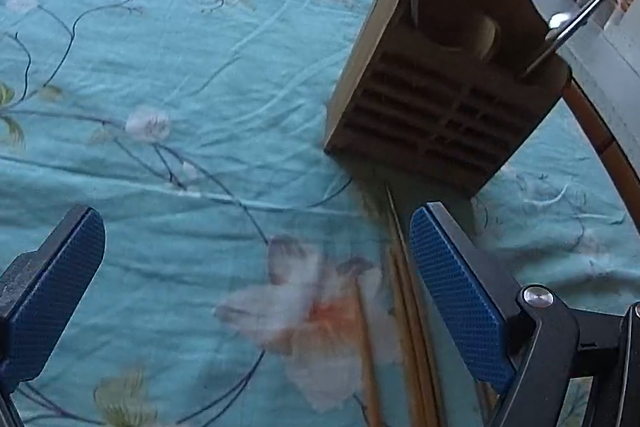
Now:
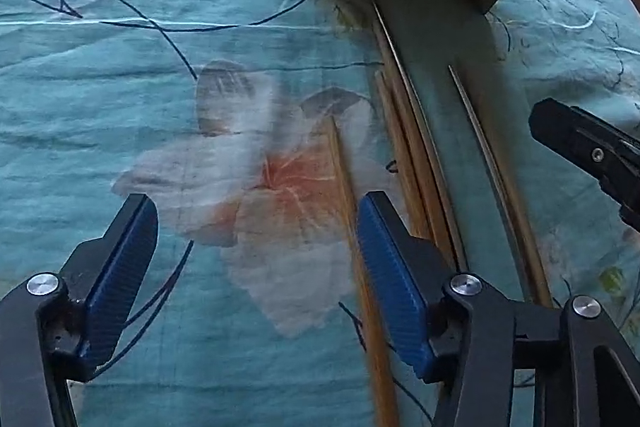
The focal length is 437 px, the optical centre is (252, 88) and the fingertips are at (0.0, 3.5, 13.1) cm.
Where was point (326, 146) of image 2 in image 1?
[350, 296]
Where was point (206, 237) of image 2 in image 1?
[273, 348]
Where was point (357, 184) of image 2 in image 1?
[369, 321]
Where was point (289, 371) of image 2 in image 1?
out of view
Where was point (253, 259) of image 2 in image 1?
[301, 363]
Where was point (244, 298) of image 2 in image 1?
[294, 387]
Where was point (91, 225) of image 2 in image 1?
[199, 337]
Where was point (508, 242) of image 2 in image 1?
[473, 385]
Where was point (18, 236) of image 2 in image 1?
[147, 339]
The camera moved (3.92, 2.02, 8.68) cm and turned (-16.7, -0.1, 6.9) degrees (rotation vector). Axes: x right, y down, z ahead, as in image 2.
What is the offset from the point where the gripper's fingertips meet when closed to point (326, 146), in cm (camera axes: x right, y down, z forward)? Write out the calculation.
Match in image 1: (350, 296)
Lens distortion: too large to triangulate
Depth ~ 17.1 cm
Right of the camera = (x - centre x) * depth / focal length = (326 - 252) * 17.1 / 437 = 2.9 cm
Down from the camera = (y - centre y) * depth / focal length = (146 - 88) * 17.1 / 437 = 2.3 cm
Offset = (right, down, depth) - fingertips = (2.9, 2.3, 17.1) - (0.0, 3.5, 13.1) = (2.9, -1.2, 4.0) cm
Would closing now pinch that exact spot? no
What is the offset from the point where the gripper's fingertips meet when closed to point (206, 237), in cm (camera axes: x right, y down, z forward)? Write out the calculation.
Match in image 1: (273, 348)
Lens distortion: too large to triangulate
Depth ~ 14.1 cm
Right of the camera ~ -1.6 cm
Down from the camera ~ 5.0 cm
Offset = (right, down, depth) - fingertips = (-1.6, 5.0, 14.1) - (0.0, 3.5, 13.1) = (-1.6, 1.5, 1.0) cm
Would closing now pinch that exact spot? maybe
